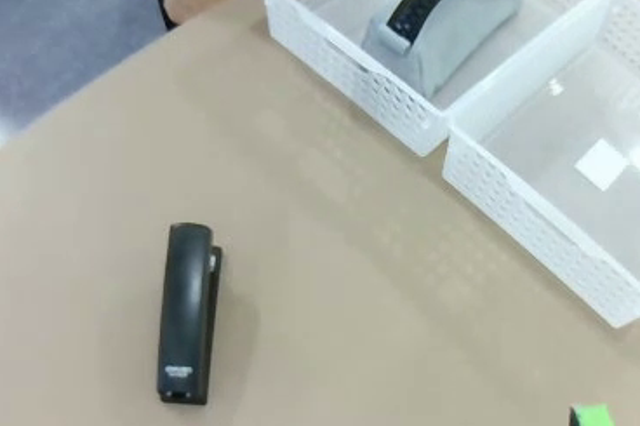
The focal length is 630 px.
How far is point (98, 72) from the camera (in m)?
1.673
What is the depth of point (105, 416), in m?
0.409
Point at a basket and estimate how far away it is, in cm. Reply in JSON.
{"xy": [609, 157], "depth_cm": 54.9}
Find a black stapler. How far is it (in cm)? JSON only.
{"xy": [192, 282], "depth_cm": 40.1}
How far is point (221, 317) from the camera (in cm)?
44.9
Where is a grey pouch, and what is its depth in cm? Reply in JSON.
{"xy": [426, 32], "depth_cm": 50.8}
